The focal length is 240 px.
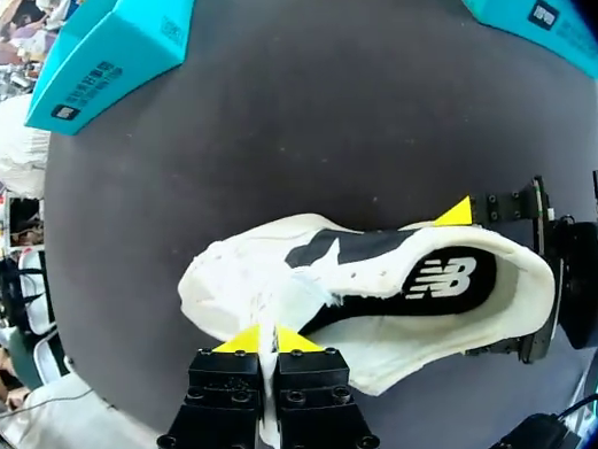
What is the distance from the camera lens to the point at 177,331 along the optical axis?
10.28 inches

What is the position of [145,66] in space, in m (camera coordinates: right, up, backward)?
(-0.206, 0.228, -0.236)

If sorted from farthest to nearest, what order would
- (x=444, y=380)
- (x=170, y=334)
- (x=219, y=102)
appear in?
1. (x=170, y=334)
2. (x=219, y=102)
3. (x=444, y=380)

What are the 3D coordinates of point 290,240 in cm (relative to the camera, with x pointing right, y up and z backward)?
(-0.5, -1.1, -16.3)

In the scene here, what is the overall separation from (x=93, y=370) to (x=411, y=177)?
2.339 feet

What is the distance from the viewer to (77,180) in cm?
32.8

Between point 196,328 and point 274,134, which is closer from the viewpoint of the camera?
point 274,134

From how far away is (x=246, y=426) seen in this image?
5.1cm

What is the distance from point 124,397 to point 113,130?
0.531 metres

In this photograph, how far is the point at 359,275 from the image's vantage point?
0.110 metres

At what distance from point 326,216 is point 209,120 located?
0.171 metres

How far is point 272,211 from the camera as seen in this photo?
0.229 metres

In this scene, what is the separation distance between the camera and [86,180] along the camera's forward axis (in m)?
0.316

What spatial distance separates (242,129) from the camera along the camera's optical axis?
23.7 cm

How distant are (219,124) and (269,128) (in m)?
0.060

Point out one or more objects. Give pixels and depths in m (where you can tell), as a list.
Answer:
- dark insole (410, 289): 0.166 m
- shoe tongue (278, 302)

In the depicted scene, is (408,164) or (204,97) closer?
(408,164)

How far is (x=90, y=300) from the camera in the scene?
12.60 inches
